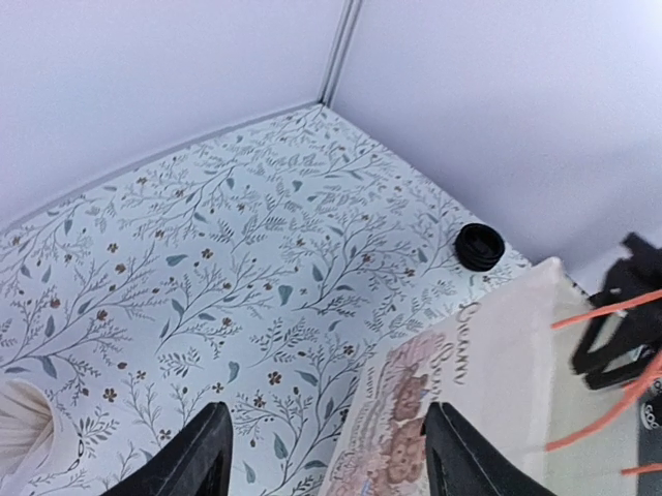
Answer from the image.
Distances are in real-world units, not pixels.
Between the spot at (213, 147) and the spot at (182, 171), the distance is 9.1 cm.
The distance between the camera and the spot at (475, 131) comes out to 67.9 cm.
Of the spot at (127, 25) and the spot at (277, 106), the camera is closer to the spot at (127, 25).
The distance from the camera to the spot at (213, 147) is 63.3 cm.
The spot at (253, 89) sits 68.5 cm from the camera.
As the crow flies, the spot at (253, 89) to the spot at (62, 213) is 45.0 cm.
